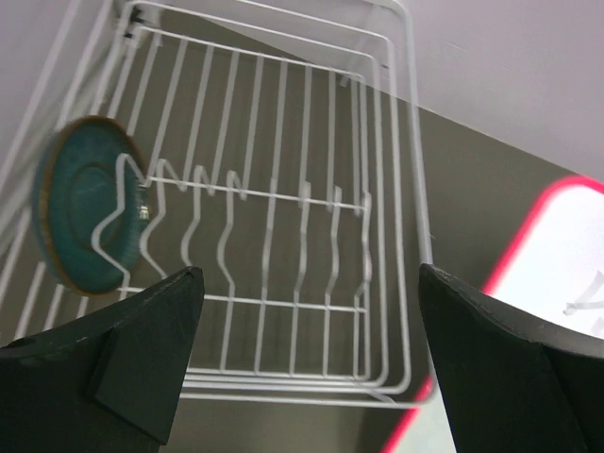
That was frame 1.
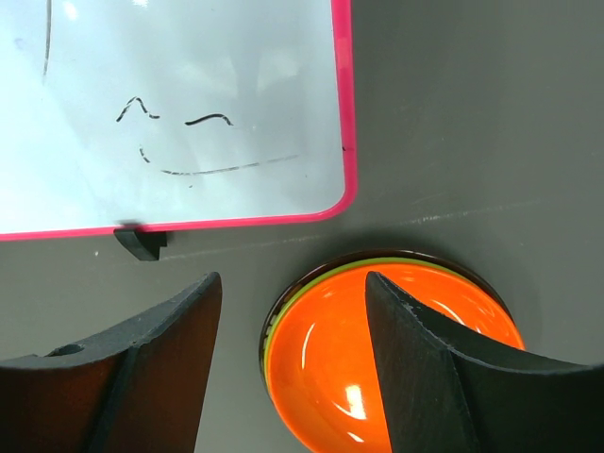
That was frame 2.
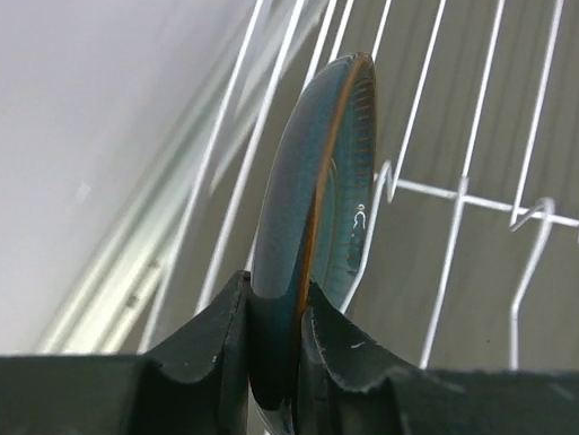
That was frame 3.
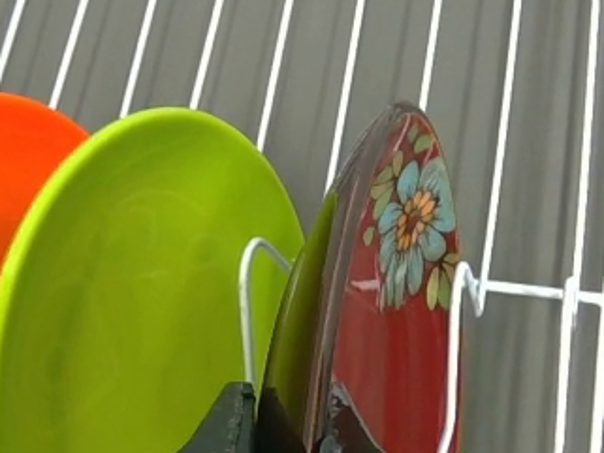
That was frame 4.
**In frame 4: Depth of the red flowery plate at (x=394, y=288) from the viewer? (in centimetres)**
The distance between the lens and the red flowery plate at (x=394, y=288) is 18.9 cm.

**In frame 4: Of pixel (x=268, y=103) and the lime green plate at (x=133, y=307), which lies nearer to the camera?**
Depth-wise, of pixel (x=268, y=103) and the lime green plate at (x=133, y=307), the nearer is the lime green plate at (x=133, y=307).

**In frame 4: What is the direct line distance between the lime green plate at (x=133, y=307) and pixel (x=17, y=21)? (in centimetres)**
As the crow flies, the lime green plate at (x=133, y=307) to pixel (x=17, y=21) is 21.3 cm.

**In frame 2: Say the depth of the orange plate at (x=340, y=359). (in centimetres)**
Looking through the camera, the orange plate at (x=340, y=359) is about 23.9 cm away.

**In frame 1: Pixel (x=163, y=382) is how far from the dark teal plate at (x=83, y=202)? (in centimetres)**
A string stretched from the dark teal plate at (x=83, y=202) to pixel (x=163, y=382) would measure 20.9 cm.

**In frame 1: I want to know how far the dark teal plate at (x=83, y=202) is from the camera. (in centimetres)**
In camera coordinates, the dark teal plate at (x=83, y=202) has a depth of 26.8 cm.

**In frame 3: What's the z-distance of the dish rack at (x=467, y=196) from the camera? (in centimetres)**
The z-distance from the camera to the dish rack at (x=467, y=196) is 24.3 cm.

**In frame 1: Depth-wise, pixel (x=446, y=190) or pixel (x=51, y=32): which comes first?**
Pixel (x=446, y=190) and pixel (x=51, y=32) differ in depth, and the closer of them is pixel (x=51, y=32).

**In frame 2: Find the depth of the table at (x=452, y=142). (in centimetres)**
Relative to the camera, the table at (x=452, y=142) sits at a depth of 20.4 cm.

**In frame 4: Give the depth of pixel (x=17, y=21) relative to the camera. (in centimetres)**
From the lens, pixel (x=17, y=21) is about 35.2 cm away.

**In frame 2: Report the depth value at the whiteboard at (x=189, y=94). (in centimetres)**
The range from the camera to the whiteboard at (x=189, y=94) is 13.6 cm.

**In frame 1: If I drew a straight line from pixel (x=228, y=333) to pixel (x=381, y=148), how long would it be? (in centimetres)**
Taking depth into account, pixel (x=228, y=333) and pixel (x=381, y=148) are 27.9 cm apart.

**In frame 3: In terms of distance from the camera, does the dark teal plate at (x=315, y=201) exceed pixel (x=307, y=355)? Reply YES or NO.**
YES

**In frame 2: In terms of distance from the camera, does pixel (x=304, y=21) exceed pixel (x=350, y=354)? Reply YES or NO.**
NO

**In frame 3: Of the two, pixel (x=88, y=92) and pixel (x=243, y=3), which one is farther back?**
Measured from the camera, the farther of pixel (x=88, y=92) and pixel (x=243, y=3) is pixel (x=243, y=3).

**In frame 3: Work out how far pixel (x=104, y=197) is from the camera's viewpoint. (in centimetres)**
From the look of it, pixel (x=104, y=197) is 27.7 cm from the camera.

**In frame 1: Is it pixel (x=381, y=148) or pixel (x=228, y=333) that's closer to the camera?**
Between pixel (x=381, y=148) and pixel (x=228, y=333), the one more in the foreground is pixel (x=228, y=333).

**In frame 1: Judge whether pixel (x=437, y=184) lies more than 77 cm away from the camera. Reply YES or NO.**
NO

